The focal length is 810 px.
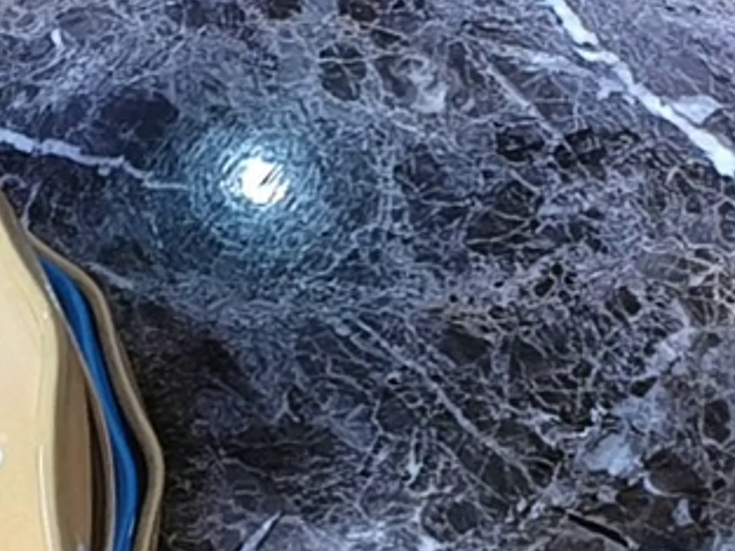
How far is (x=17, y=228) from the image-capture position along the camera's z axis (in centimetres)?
16.0

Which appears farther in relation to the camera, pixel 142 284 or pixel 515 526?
pixel 142 284

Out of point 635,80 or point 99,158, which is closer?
point 635,80

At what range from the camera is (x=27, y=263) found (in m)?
0.150

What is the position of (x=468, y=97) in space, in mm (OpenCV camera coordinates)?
(29, -50, 224)

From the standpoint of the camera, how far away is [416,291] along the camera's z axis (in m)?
0.216

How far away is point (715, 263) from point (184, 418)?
0.150 meters

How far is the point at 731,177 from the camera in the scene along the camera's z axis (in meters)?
0.203

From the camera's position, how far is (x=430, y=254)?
217mm

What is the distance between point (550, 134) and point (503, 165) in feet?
0.052

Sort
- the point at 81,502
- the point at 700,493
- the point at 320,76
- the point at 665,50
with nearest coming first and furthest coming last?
the point at 81,502 → the point at 700,493 → the point at 665,50 → the point at 320,76

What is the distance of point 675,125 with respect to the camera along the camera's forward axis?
20.9cm

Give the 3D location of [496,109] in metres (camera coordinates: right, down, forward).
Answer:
(0.037, -0.046, 0.221)

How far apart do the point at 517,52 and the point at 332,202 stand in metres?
0.069

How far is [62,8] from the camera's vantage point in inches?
10.35

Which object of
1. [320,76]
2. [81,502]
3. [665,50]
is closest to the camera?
[81,502]

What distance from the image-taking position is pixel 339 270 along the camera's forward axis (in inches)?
8.71

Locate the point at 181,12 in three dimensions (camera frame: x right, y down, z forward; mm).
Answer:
(-61, -87, 251)

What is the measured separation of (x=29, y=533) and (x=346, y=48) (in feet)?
0.531

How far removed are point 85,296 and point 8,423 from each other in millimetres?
53

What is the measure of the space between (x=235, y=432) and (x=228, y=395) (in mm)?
11

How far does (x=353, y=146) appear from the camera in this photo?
8.98 inches
